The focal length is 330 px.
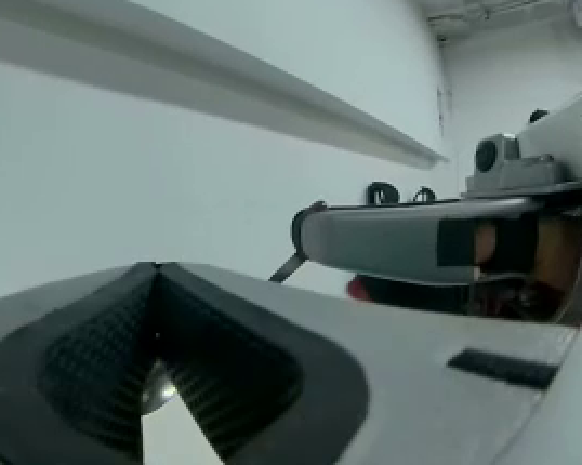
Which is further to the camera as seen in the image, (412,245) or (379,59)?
(379,59)

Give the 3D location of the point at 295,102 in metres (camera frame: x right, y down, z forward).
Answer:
(0.040, -0.507, 1.290)

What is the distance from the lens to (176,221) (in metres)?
0.861

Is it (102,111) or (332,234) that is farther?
(102,111)

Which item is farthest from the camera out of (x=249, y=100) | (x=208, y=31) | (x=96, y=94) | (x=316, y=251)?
(x=249, y=100)

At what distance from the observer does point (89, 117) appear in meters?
0.586

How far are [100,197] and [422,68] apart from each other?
10.376 feet

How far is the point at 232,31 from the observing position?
735 mm

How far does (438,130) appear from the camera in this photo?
3551 millimetres

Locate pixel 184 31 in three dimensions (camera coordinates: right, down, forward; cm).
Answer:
(-21.8, -45.5, 62.8)

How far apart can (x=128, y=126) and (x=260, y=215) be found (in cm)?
60.2

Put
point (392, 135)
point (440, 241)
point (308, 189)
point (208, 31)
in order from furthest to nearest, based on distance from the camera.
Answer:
point (392, 135)
point (308, 189)
point (208, 31)
point (440, 241)

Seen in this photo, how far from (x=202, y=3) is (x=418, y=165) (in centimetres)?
303.6

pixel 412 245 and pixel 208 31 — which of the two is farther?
pixel 208 31

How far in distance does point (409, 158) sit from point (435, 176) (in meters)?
1.417

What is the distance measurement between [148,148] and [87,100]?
0.661 feet

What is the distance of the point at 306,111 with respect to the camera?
4.515 ft

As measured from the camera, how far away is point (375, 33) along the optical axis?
69.05 inches

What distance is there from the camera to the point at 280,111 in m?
1.211

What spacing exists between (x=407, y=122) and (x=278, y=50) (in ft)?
5.379

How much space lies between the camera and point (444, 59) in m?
4.192

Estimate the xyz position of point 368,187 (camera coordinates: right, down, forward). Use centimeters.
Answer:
(47.2, -25.6, 210.6)

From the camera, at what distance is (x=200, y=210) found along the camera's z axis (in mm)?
931
